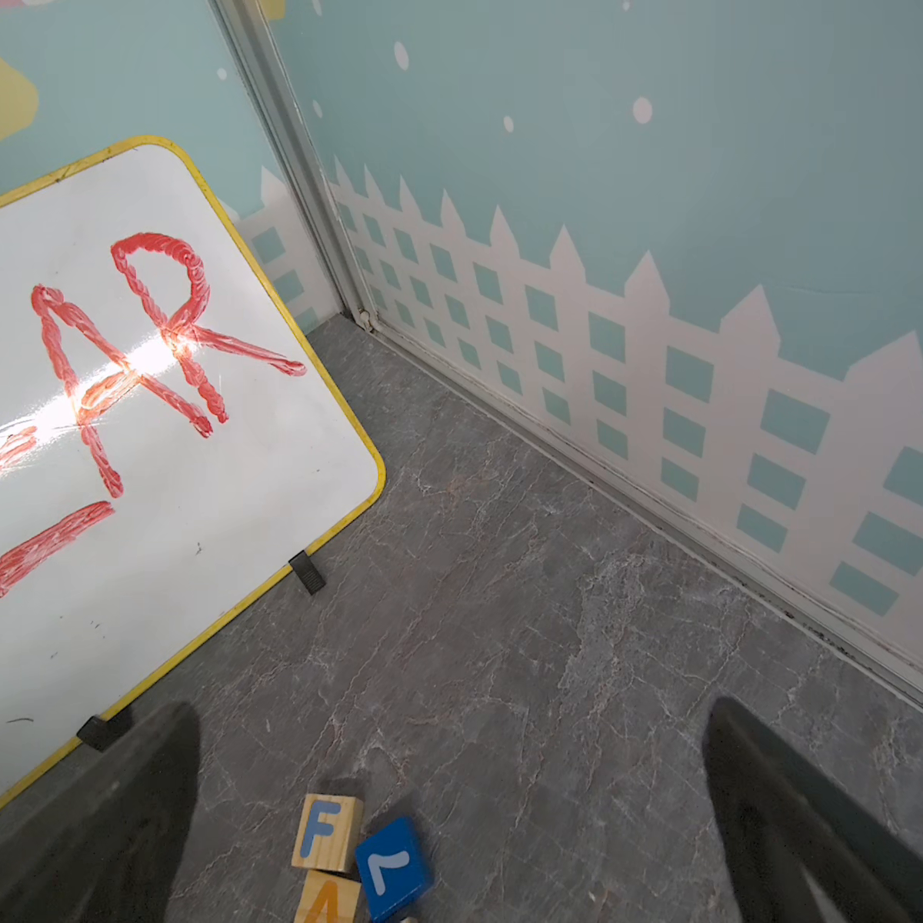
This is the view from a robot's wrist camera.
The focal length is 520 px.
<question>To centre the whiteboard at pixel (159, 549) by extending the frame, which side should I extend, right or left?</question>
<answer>left</answer>
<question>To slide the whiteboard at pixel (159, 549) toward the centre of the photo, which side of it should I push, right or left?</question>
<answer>left</answer>
